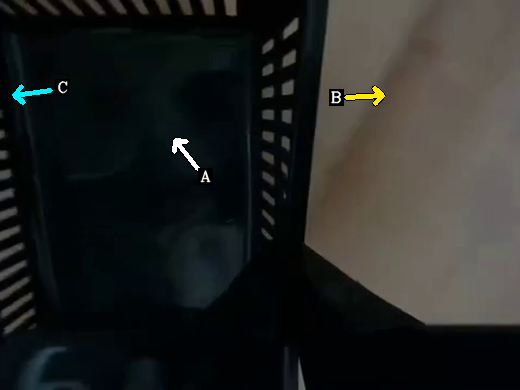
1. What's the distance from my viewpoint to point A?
13.8 centimetres
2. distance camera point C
13.2 centimetres
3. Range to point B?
13.3 centimetres
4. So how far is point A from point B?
8.1 centimetres
